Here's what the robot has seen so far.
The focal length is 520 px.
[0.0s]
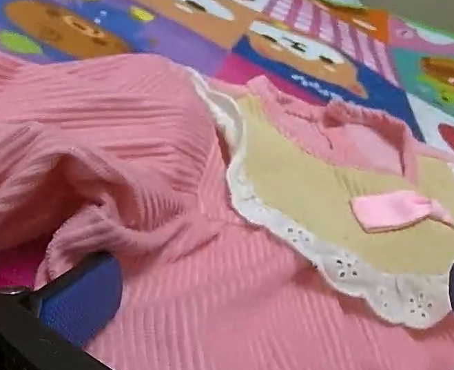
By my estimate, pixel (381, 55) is 65.8 cm from the camera.
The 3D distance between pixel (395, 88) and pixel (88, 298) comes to 50.1 cm.
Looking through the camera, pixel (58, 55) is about 26.0 cm away.
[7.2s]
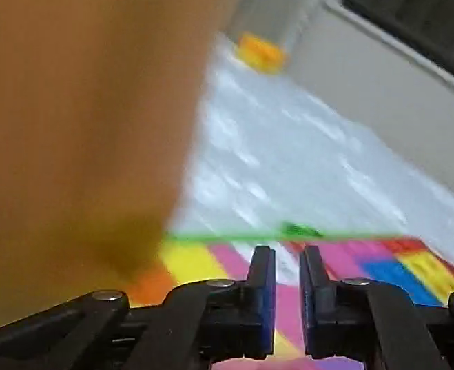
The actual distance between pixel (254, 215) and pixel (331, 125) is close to 52.8 cm.
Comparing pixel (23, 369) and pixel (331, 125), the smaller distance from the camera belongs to pixel (23, 369).
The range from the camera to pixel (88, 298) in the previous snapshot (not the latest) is 12.0 cm.
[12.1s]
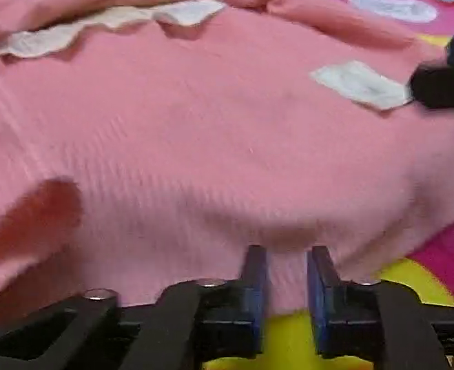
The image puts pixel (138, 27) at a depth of 28.5 cm.
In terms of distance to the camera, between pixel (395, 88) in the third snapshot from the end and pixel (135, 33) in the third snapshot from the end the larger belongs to pixel (395, 88) in the third snapshot from the end.
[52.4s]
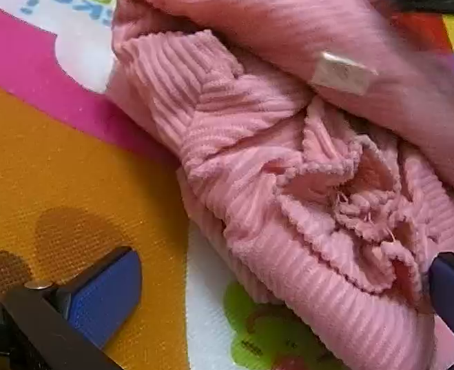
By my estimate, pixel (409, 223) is 13.9 cm from the camera.
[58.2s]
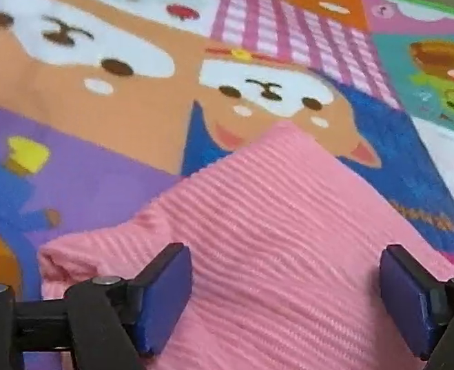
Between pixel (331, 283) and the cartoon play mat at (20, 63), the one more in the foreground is pixel (331, 283).
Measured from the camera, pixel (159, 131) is 26.7 cm away.
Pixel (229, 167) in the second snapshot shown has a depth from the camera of 57.7 cm.
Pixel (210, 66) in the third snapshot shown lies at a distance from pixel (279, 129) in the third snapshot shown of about 5.9 cm.
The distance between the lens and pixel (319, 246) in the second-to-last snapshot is 13.7 cm.
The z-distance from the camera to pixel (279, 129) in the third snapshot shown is 22.5 cm.
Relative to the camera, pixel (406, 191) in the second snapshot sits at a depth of 87.2 cm.
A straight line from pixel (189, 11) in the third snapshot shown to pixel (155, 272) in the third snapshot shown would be 21.2 cm long.
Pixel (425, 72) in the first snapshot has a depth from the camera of 66.3 cm.
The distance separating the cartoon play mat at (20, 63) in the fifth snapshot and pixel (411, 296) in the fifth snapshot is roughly 23.4 cm.
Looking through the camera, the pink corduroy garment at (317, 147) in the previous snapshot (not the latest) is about 15.0 cm away.
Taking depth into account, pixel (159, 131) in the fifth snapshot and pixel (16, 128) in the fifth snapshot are 7.7 cm apart.
